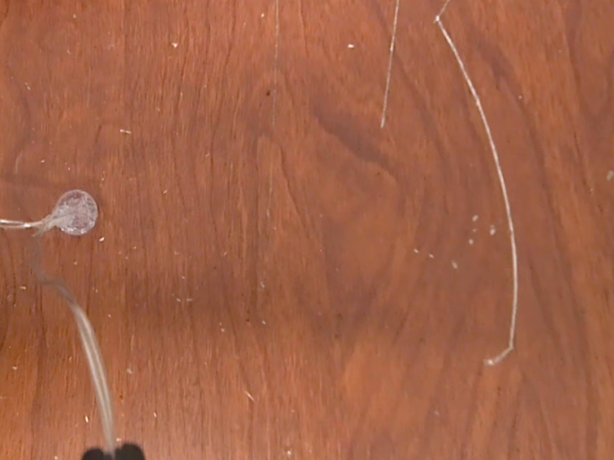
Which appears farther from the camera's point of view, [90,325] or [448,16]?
[448,16]

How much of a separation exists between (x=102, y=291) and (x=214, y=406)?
0.056 m

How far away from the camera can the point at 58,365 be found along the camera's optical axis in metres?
0.197

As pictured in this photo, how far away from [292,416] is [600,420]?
0.292ft

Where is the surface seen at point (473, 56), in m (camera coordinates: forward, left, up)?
(0.224, -0.055, 0.059)

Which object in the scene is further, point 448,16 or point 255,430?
point 448,16

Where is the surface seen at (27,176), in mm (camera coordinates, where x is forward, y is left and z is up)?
(205, 114, 19)

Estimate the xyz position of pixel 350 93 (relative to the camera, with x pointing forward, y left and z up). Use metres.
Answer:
(0.219, -0.014, 0.048)

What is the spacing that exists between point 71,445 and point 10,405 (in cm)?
2.8

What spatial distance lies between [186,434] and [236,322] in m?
0.041

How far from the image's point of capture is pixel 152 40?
21.6 cm

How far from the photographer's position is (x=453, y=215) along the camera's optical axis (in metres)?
0.215

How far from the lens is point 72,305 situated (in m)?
0.201

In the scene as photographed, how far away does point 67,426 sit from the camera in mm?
195

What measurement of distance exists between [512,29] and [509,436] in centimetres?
12.8

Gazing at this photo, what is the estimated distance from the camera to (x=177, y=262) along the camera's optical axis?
0.206m

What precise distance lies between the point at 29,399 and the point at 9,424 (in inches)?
0.48

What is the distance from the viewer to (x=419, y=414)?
20.6 centimetres

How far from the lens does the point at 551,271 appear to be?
21.5 centimetres

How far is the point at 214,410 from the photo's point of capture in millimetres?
200
